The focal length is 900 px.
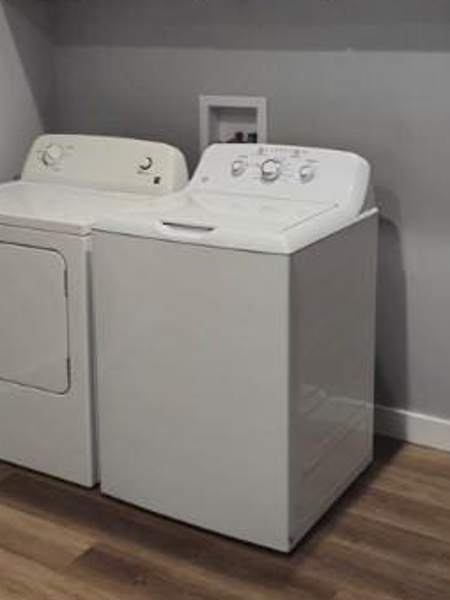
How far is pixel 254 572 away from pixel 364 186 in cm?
114

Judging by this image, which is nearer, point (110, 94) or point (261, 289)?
point (261, 289)

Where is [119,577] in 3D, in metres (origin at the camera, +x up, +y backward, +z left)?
(-0.72, -2.41, 0.28)

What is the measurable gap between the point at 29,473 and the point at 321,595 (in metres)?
1.06

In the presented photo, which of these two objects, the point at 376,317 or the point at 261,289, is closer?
the point at 261,289

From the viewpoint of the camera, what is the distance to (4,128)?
3.34 meters

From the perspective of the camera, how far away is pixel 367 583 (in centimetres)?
240

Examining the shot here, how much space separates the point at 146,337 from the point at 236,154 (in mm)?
756

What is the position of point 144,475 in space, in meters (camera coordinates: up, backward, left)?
(-0.50, -2.63, 0.23)

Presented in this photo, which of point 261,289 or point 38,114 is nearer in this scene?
point 261,289

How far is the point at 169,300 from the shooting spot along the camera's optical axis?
7.92 feet

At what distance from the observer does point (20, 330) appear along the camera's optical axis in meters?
2.76

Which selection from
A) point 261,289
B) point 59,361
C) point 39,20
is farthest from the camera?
point 39,20

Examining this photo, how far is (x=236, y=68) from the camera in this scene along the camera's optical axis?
10.2 ft

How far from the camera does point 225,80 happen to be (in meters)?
3.13

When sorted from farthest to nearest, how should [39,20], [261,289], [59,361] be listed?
[39,20] > [59,361] > [261,289]

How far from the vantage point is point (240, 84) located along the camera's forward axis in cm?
311

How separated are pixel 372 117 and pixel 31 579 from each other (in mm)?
1722

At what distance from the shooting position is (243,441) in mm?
2410

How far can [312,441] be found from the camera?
2.49m

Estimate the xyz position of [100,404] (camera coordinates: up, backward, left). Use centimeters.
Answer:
(-30, -266, 37)

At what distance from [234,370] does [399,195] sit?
94cm

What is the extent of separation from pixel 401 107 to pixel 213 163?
632mm
